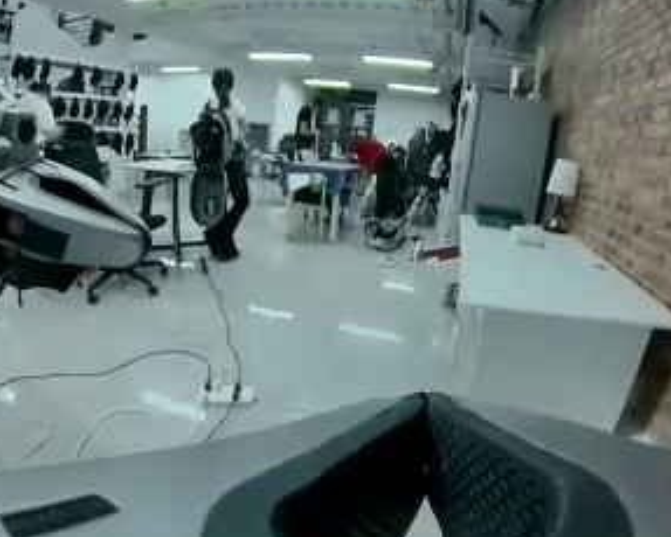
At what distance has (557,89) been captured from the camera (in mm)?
1846

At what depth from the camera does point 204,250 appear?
3.21m

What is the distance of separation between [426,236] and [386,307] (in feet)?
5.99

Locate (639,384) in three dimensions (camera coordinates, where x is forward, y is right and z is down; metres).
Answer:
(0.823, 0.915, 0.402)

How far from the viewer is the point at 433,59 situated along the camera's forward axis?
11.740 feet

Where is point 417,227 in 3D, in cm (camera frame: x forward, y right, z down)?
(439.1, 103.0, -51.8)

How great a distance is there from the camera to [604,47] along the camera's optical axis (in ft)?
3.78

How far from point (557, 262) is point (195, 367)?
163.8cm

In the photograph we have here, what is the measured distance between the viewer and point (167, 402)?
57.13 inches

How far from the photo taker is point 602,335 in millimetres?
710

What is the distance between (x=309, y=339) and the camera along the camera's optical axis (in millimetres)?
1985

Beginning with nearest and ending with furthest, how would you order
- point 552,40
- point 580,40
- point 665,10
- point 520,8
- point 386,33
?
point 665,10, point 580,40, point 552,40, point 520,8, point 386,33

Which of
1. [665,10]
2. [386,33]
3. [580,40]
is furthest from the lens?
[386,33]

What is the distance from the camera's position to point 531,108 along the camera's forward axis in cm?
179.3

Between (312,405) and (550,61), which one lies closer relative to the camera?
(312,405)

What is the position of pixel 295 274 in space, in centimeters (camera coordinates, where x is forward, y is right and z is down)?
(285.8, -31.4, 4.7)

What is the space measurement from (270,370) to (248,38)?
4.21m

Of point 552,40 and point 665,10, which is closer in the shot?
point 665,10

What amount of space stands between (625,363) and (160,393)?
1704 millimetres

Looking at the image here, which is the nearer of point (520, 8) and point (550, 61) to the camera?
point (550, 61)

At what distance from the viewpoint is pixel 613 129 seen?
3.597 ft

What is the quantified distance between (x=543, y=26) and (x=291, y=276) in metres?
2.98

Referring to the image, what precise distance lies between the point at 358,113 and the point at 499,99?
2.59 metres
